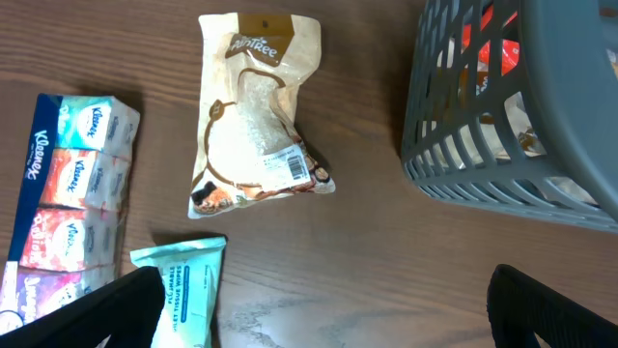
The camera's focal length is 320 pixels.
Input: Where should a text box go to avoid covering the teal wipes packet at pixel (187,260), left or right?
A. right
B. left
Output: A. right
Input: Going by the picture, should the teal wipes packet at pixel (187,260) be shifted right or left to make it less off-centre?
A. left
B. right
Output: B. right
